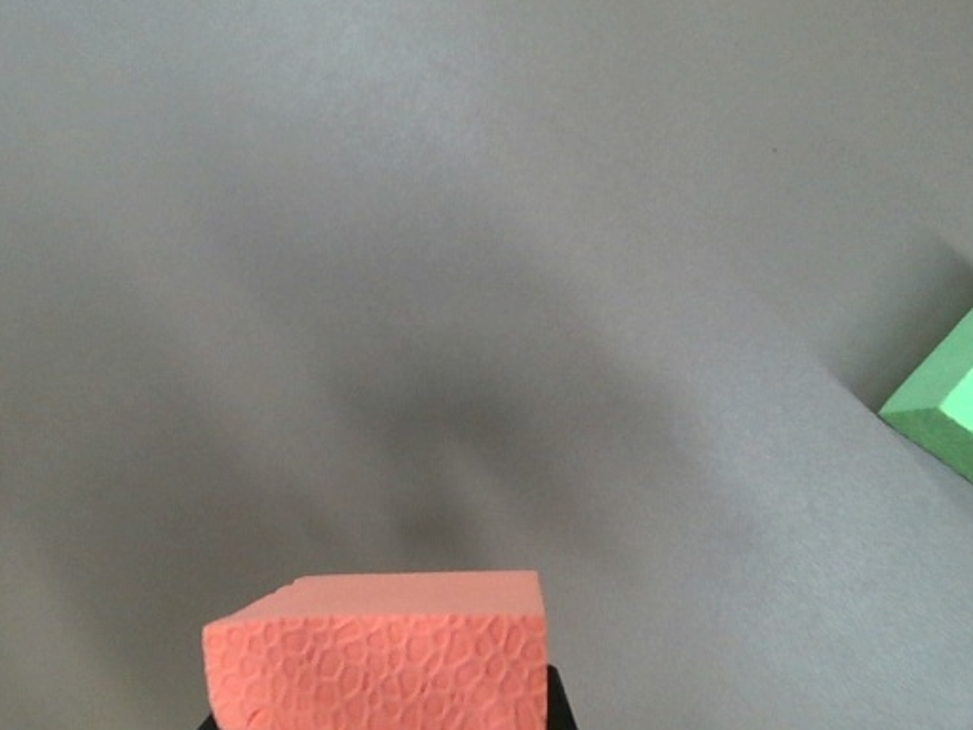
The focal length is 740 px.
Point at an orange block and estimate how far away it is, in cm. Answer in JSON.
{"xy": [377, 702], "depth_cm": 12.4}
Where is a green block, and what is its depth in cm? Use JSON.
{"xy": [972, 403], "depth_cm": 21.4}
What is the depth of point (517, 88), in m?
0.309
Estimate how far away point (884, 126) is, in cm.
27.2
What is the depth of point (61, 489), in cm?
36.7
